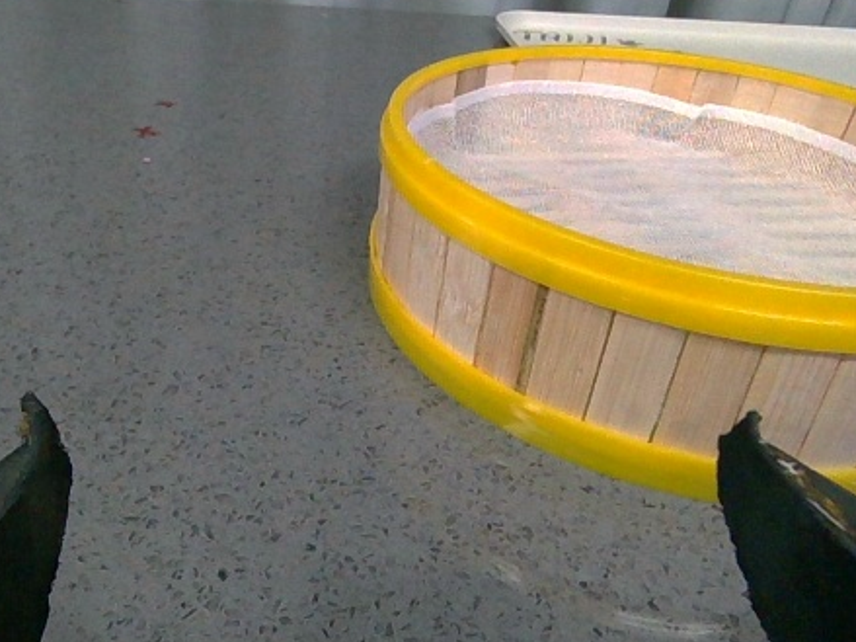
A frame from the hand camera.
How far is the steamer basket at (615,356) displaced sideways from the gripper fingers?
=> About 6.9 centimeters to the right, I think.
how far in front of the tool tip is the steamer basket, along the approach
=> Around 8.9 centimeters to go.
